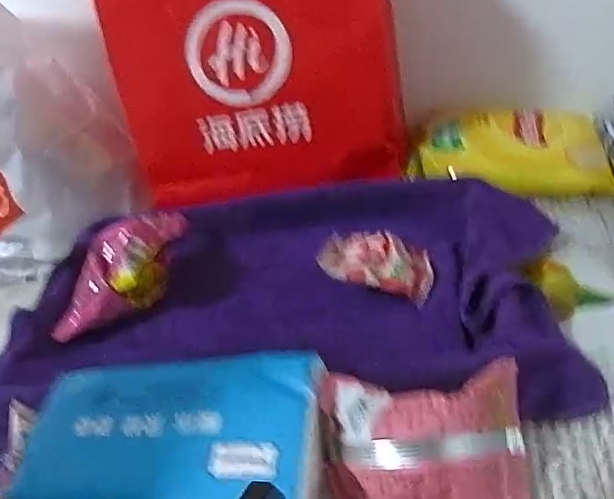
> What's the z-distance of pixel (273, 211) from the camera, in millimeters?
Around 453 millimeters
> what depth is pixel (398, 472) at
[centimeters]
Around 20.0 centimeters
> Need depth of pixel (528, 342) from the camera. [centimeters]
Around 25.4 centimeters
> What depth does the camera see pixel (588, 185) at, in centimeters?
Around 41.2 centimeters
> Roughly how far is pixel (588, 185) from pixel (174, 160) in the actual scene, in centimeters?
Around 34.6 centimeters
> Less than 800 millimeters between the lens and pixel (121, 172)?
Yes
